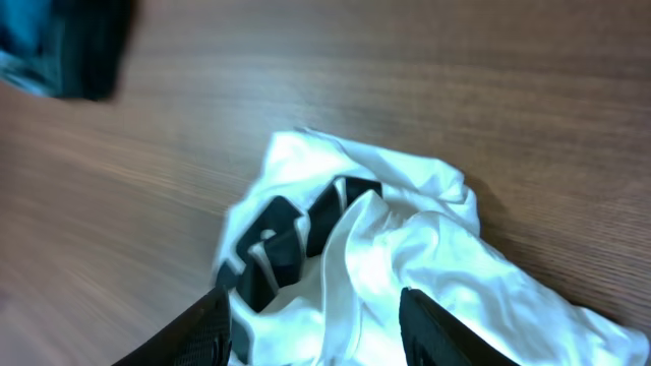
Query: What is the current distance between the fingertips and the white garment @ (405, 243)?
A) 2.3 cm
B) 1.3 cm
C) 7.7 cm
D) 4.2 cm
Result: C
